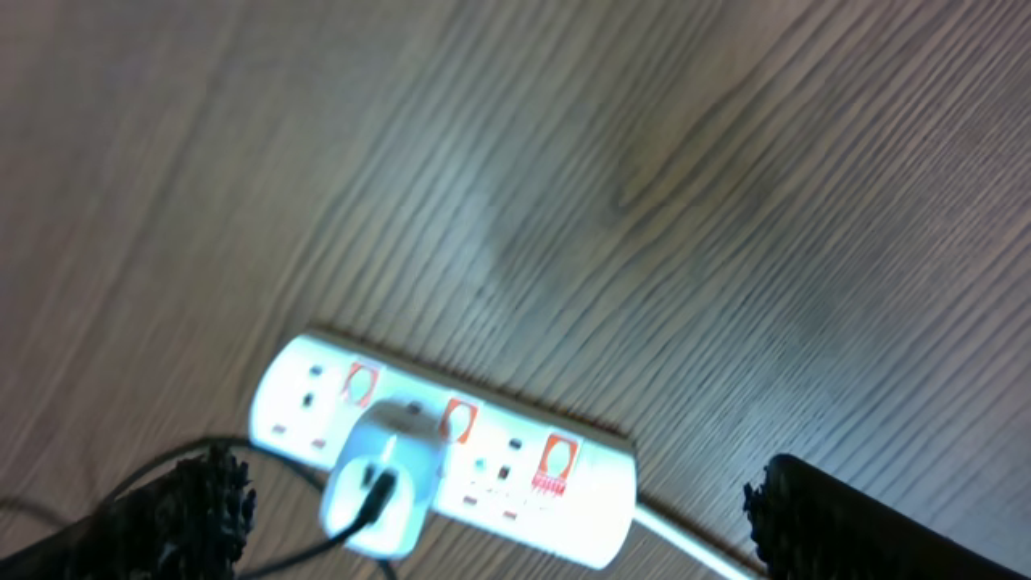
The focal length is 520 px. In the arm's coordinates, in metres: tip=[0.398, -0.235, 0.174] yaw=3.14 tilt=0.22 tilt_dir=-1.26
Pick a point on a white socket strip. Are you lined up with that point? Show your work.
White socket strip: at (538, 472)
Where the gripper would land: (537, 279)
Gap right in the picture ≈ 0.003 m
Gap up in the picture ≈ -0.095 m
Picture right, in the arm's axes = (cos(yaw), sin(yaw)) = (cos(3.14), sin(3.14)) = (-1.000, 0.002)
Picture up, in the arm's axes = (-sin(yaw), cos(yaw)) = (-0.002, -1.000)
Move = gap right * picture right + gap up * picture up = 0.003 * (-1.000, 0.002) + (-0.095) * (-0.002, -1.000) = (-0.003, 0.095) m
Goal = tip + move = (0.398, -0.235) + (-0.003, 0.095) = (0.395, -0.140) m
Length of the move = sqrt((-0.003)^2 + 0.095^2) = 0.095 m
Lined up (within 0.02 m)? 0.095 >= 0.02, so no
